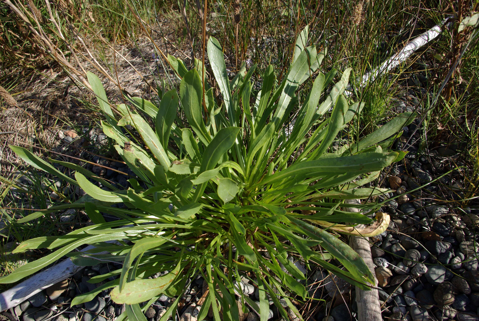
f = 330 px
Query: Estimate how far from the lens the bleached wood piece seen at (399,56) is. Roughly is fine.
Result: 79 cm
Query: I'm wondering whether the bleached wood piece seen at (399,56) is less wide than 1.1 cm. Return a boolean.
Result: false
